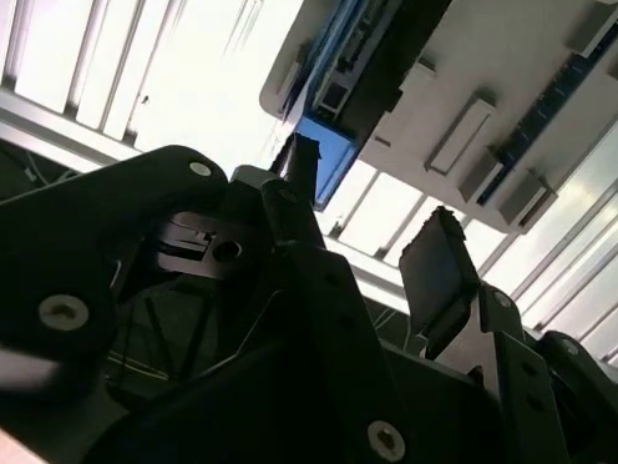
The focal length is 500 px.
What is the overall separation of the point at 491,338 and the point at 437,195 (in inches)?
10.14

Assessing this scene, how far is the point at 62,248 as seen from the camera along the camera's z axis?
0.237 feet

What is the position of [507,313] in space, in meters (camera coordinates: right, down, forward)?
(0.047, 0.019, 0.114)

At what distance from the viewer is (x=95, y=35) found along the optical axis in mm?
308

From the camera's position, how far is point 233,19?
0.298 m

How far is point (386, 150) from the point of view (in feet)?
1.074

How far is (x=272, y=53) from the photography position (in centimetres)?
30.7

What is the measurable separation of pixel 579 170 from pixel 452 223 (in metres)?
0.244

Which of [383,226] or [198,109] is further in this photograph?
[383,226]

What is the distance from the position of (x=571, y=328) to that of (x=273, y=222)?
395 millimetres

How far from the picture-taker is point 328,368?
6.9 centimetres

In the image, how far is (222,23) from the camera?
0.983 feet

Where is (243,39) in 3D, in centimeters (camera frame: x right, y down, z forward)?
(-4.0, -11.8, 30.4)

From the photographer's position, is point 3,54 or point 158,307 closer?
point 3,54

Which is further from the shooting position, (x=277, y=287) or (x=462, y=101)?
(x=462, y=101)

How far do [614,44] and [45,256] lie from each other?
29.9 centimetres

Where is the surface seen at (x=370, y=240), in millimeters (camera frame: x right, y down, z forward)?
(47, 6, 376)

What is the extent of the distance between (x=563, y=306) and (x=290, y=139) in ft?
1.139

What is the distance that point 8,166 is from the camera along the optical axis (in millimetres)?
1268

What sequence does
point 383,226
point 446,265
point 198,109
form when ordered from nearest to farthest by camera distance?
point 446,265 < point 198,109 < point 383,226

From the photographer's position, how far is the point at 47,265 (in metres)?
0.069

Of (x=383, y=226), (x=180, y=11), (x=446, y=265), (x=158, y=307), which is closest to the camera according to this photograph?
(x=446, y=265)

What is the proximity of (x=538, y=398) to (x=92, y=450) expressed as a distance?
0.230 ft
